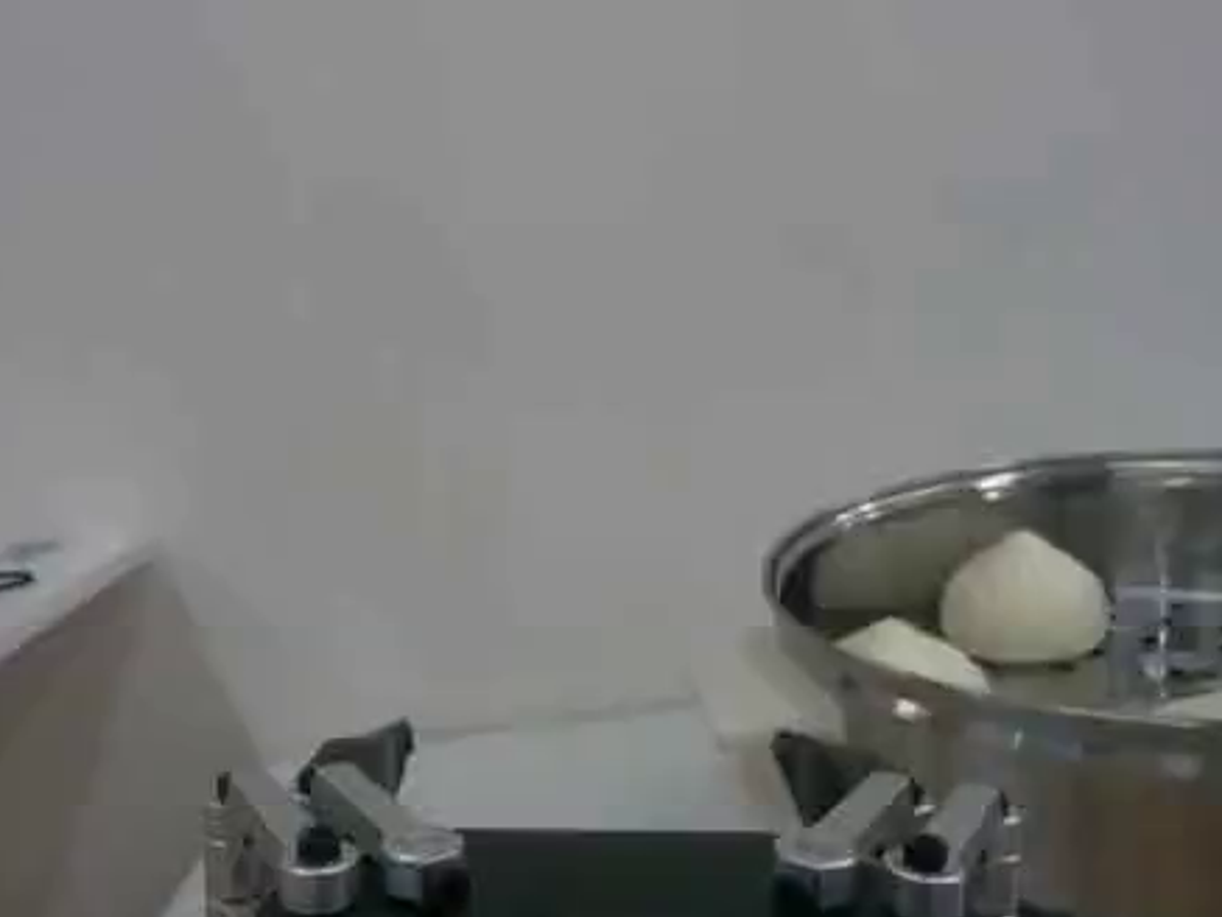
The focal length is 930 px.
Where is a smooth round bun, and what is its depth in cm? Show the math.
Pixel: (1024, 602)
Edge pixels: (1023, 532), (1023, 663)
Size in the image = 663 - 532 = 131 px
Real size ≈ 6.4 cm
Distance = focal length · real size / size in the image = 930 · 6.4 / 131 = 45.4 cm
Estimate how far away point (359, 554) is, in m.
0.774
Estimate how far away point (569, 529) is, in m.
0.752
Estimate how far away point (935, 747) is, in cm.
27.9
